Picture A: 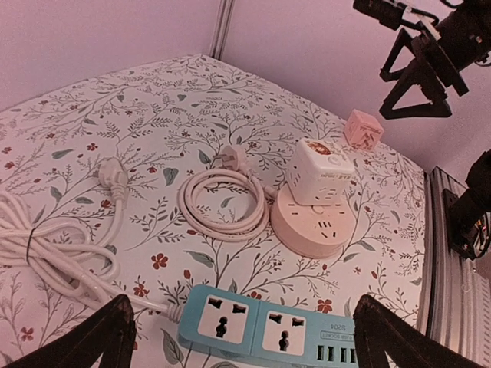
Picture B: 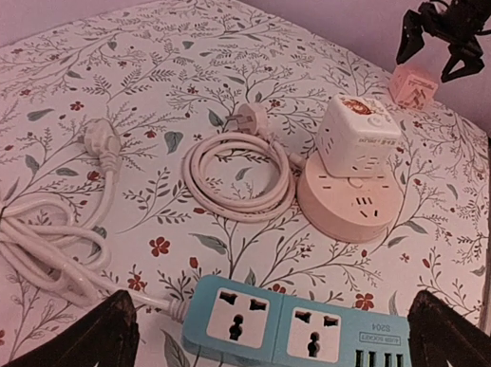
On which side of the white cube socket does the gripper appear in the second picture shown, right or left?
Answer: left
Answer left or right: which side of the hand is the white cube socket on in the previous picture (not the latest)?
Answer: right
